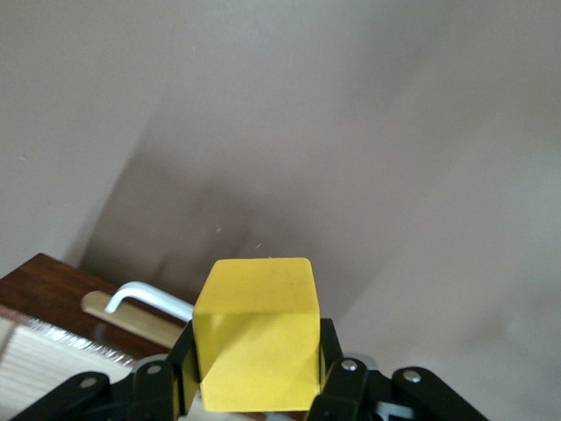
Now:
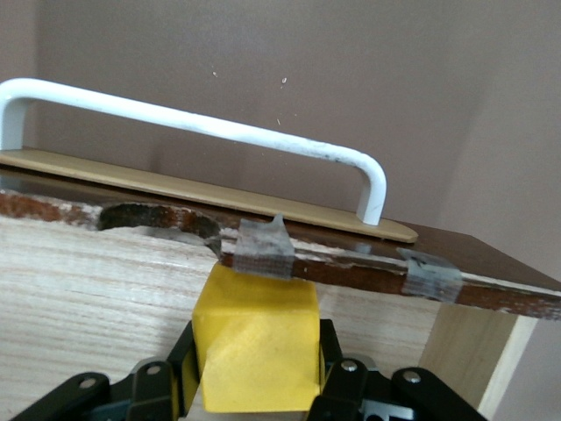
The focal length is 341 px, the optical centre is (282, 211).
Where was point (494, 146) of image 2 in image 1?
[366, 308]
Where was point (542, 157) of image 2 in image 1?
[390, 321]
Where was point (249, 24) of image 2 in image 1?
[246, 207]
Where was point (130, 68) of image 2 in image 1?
[166, 207]
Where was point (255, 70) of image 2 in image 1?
[241, 231]
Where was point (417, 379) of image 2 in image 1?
on the gripper
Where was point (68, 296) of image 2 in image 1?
[102, 357]
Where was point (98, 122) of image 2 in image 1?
[134, 229]
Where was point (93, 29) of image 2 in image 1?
[152, 180]
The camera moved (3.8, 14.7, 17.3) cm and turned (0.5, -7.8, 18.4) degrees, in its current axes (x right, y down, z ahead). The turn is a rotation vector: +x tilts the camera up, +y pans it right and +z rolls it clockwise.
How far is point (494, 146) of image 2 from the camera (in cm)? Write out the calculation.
Match in image 1: (366, 308)
Lens distortion: small
With the camera's turn undone = (366, 308) rotated by (-0.5, 7.8, -18.4) degrees = (446, 275)
Disparity in y = 275 - 146 = 129 px
Pixels from centre = 275 - 211 = 64 px
Depth = (focal length * move down - pixels from centre * move ahead) / disparity = (341 * 14.7 - 64 * 17.3) / 129 = (5012.7 - 1107.2) / 129 = 3905.5 / 129 = 30.3 cm
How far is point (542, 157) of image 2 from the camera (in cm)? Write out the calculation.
Match in image 1: (390, 321)
Lens distortion: small
With the camera's turn undone = (390, 321) rotated by (-0.5, 7.8, -18.4) degrees = (476, 281)
Disparity in y = 281 - 157 = 124 px
Pixels from centre = 281 - 211 = 70 px
Depth = (focal length * move down - pixels from centre * move ahead) / disparity = (341 * 14.7 - 70 * 17.3) / 124 = (5012.7 - 1211) / 124 = 3801.7 / 124 = 30.7 cm
